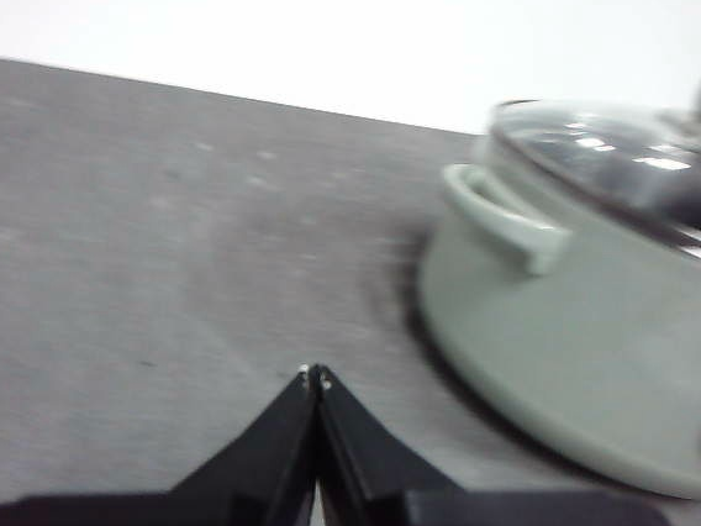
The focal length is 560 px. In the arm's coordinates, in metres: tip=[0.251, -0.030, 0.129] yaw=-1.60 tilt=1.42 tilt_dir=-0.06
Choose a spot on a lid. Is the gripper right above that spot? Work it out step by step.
Lid: pixel (631, 179)
Spot straight below the gripper: below the image
Error right in the image ≈ 0.213 m
Error up in the image ≈ 0.252 m
Image right, in the arm's axes = (cos(yaw), sin(yaw)) = (cos(-1.60), sin(-1.60)) = (-0.029, -1.000)
Image up, in the arm's axes = (-sin(yaw), cos(yaw)) = (1.000, -0.029)
Move = error right · image right + error up · image up = 0.213 · (-0.029, -1.000) + 0.252 · (1.000, -0.029) = (0.246, -0.220) m
Target = tip + move = (0.251, -0.030) + (0.246, -0.220) = (0.497, -0.250) m
Length of the move = √(0.246² + (-0.220)²) = 0.330 m
Lined up (within 0.02 m)? 0.330 ≥ 0.02, so no
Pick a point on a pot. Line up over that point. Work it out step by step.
Pot: pixel (559, 274)
Spot straight below the gripper: below the image
Error right in the image ≈ 0.118 m
Error up in the image ≈ 0.123 m
Image right, in the arm's axes = (cos(yaw), sin(yaw)) = (cos(-1.60), sin(-1.60)) = (-0.029, -1.000)
Image up, in the arm's axes = (-sin(yaw), cos(yaw)) = (1.000, -0.029)
Move = error right · image right + error up · image up = 0.118 · (-0.029, -1.000) + 0.123 · (1.000, -0.029) = (0.120, -0.122) m
Target = tip + move = (0.251, -0.030) + (0.120, -0.122) = (0.371, -0.152) m
Length of the move = √(0.120² + (-0.122)²) = 0.171 m
Lined up already (within 0.02 m)? 0.171 ≥ 0.02, so no
